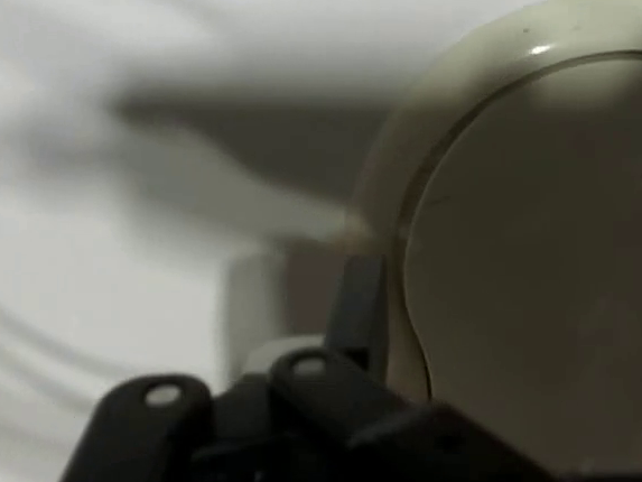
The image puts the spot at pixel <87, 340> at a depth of 275 millimetres.
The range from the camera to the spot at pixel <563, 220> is 260 millimetres.
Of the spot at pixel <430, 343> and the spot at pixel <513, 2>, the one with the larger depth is the spot at pixel <430, 343>.
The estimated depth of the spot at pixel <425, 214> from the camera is 255 millimetres.
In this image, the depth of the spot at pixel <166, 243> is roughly 260 millimetres.
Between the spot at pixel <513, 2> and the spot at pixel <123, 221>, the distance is 131 millimetres.
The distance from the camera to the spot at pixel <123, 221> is 256 millimetres.
